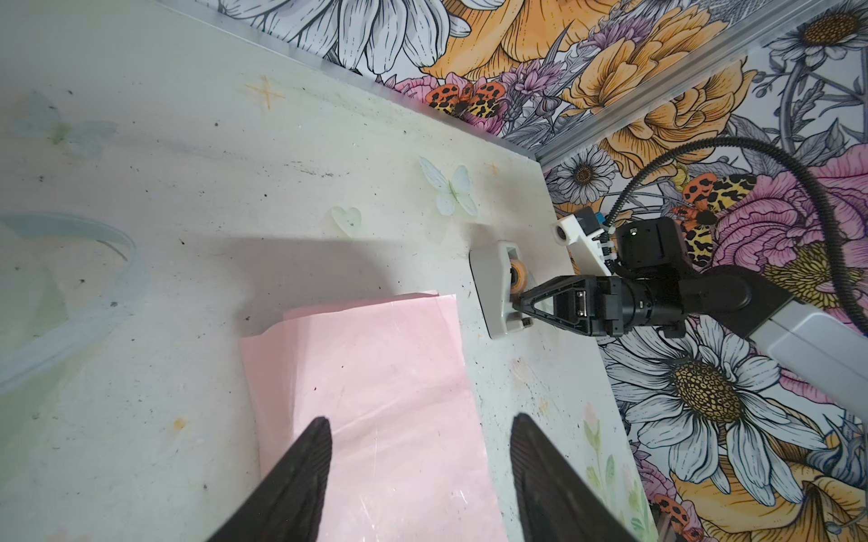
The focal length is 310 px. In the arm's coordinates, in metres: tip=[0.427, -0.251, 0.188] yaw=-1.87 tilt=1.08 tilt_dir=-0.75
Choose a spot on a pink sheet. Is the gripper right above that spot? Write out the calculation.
Pink sheet: at (366, 366)
Where the gripper would land: (266, 430)
Error right in the image ≈ 0.032 m
Error up in the image ≈ 0.033 m
Image right, in the arm's axes = (cos(yaw), sin(yaw)) = (cos(-1.87), sin(-1.87)) = (-0.295, -0.956)
Image up, in the arm's axes = (-sin(yaw), cos(yaw)) = (0.956, -0.295)
Move = error right * image right + error up * image up = 0.032 * (-0.295, -0.956) + 0.033 * (0.956, -0.295) = (0.022, -0.040) m
Target = tip + move = (0.427, -0.251) + (0.022, -0.040) = (0.449, -0.291) m
Distance to move = sqrt(0.022^2 + (-0.040)^2) = 0.046 m
Lined up (within 0.02 m)? 0.046 >= 0.02, so no
